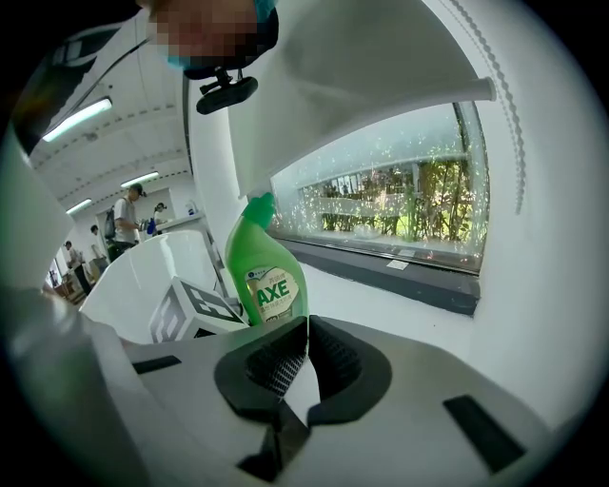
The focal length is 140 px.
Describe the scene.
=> A gripper with black fingertips points at a green bottle near a window with a pale roller blind. A white block with black markings is beside the bottle, and greenery shows through the glass. On the left, several people are in a bright white room with ceiling lights.
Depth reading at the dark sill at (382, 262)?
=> 13 inches
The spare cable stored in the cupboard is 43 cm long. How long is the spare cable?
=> The spare cable is 43 cm long.
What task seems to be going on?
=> A gripper seems to be reaching toward a bottle, perhaps to pick it up.
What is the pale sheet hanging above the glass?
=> A roller blind
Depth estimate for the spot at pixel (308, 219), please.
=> 33 inches
